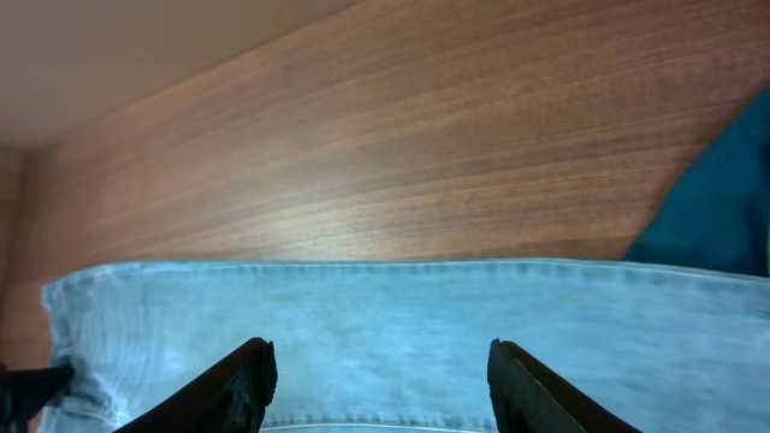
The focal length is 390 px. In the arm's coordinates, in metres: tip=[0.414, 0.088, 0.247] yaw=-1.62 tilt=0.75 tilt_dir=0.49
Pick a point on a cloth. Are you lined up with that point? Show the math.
Cloth: pixel (651, 332)
Where the gripper would land if lowered straight down: (516, 311)
Error right in the image ~ 0.092 m
Error up in the image ~ -0.012 m
Image right, in the arm's axes = (cos(yaw), sin(yaw)) = (cos(-1.62), sin(-1.62)) = (-0.049, -0.999)
Image up, in the arm's axes = (-sin(yaw), cos(yaw)) = (0.999, -0.049)
Move = error right * image right + error up * image up = 0.092 * (-0.049, -0.999) + (-0.012) * (0.999, -0.049) = (-0.016, -0.091) m
Goal = tip + move = (0.414, 0.088) + (-0.016, -0.091) = (0.398, -0.003) m
Length of the move = sqrt((-0.016)**2 + (-0.091)**2) = 0.092 m
Lined up (within 0.02 m)? 0.092 >= 0.02, so no
